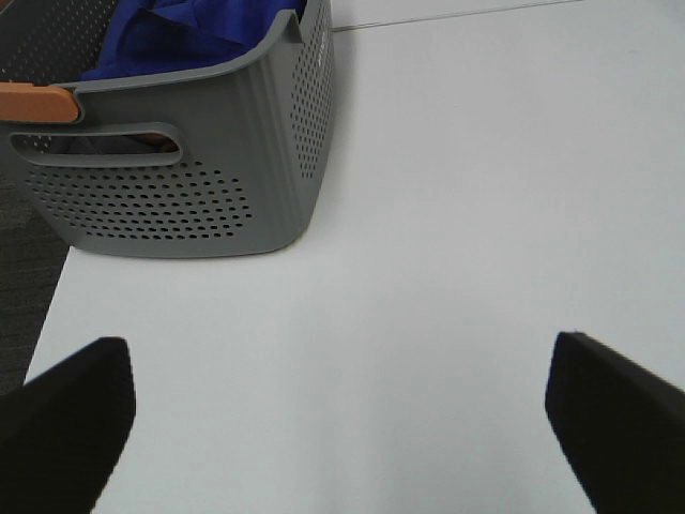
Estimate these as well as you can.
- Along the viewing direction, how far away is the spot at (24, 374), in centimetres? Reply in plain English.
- The distance between the lens and the spot at (24, 374) is 121.1 cm.
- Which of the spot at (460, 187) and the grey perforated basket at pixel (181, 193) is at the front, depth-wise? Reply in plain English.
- The nearer to the camera, of the spot at (460, 187) and the grey perforated basket at pixel (181, 193), is the grey perforated basket at pixel (181, 193).
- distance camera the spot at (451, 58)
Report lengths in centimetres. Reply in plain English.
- The image puts the spot at (451, 58) at a depth of 63.2 cm.
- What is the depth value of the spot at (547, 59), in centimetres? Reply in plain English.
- The depth at the spot at (547, 59) is 61.1 cm.
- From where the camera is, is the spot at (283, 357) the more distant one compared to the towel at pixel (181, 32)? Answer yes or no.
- No
